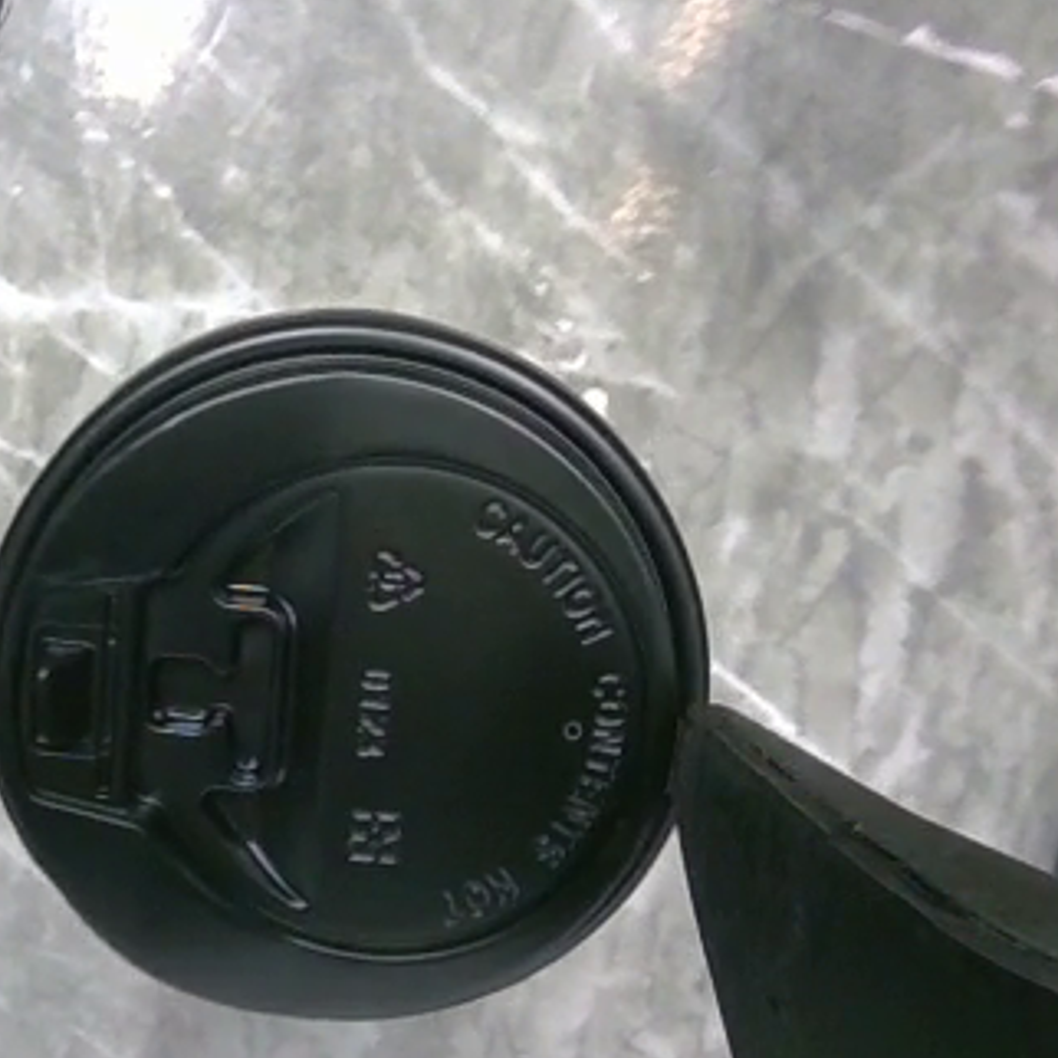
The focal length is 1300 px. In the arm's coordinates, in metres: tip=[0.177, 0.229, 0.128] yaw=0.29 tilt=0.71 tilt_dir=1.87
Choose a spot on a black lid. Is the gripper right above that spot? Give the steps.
Black lid: at (343, 648)
Spot straight below the gripper: (297, 737)
Offset right in the image ≈ 0.005 m
Offset up in the image ≈ 0.011 m
Image right, in the arm's axes = (cos(yaw), sin(yaw)) = (cos(0.29), sin(0.29)) = (0.958, 0.286)
Image up, in the arm's axes = (-sin(yaw), cos(yaw)) = (-0.286, 0.958)
Move = offset right · image right + offset up · image up = 0.005 · (0.958, 0.286) + 0.011 · (-0.286, 0.958) = (0.002, 0.012) m
Goal = tip + move = (0.177, 0.229) + (0.002, 0.012) = (0.179, 0.241) m
Length of the move = √(0.002² + 0.012²) = 0.012 m
Lined up (within 0.02 m)? 0.012 < 0.02, so yes
